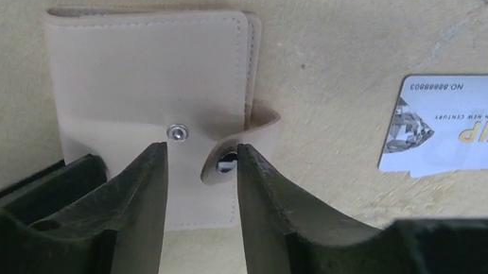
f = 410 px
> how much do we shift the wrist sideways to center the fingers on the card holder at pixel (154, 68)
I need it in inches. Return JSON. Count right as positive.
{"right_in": -0.7}
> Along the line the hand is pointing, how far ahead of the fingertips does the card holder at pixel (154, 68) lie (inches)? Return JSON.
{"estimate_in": 1.2}
